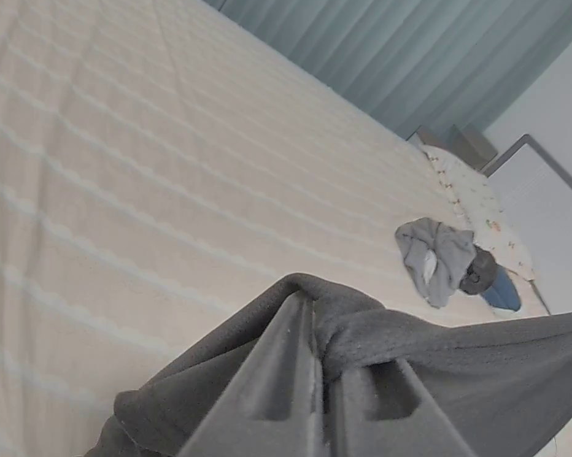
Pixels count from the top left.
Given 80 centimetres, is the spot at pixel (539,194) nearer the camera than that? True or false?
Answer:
False.
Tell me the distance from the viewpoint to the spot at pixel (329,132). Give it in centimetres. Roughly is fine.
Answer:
Looks like 96 centimetres.
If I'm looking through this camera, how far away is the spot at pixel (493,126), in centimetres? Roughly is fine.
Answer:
It's roughly 166 centimetres from the lens.
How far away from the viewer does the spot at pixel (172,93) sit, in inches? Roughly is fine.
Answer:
It's 24 inches away.
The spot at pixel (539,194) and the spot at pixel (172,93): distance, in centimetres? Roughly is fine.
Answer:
~160 centimetres
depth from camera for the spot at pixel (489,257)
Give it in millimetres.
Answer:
Roughly 819 millimetres from the viewpoint.
